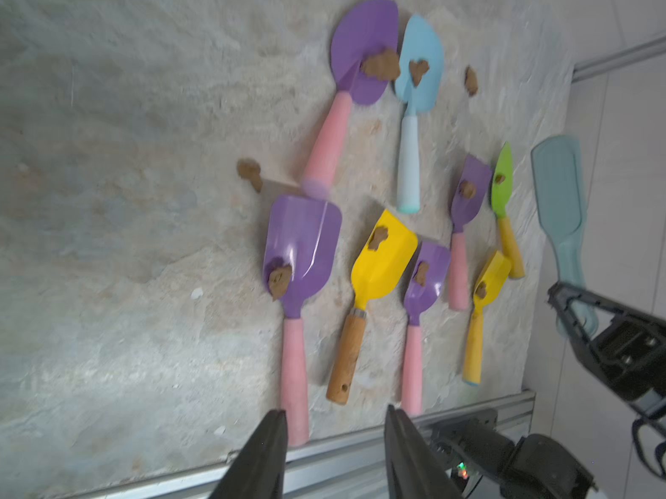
The straight-line distance between the gripper tips and the purple hand trowel at (477, 174) is 393 mm.
The pink trowel handle at (325, 156) lies to the gripper's left.
The axial distance from the jaws to the pink trowel handle at (325, 156) is 193 mm.
To line the gripper up with the pink trowel handle at (325, 156) in its own frame, it must move 51 mm up.
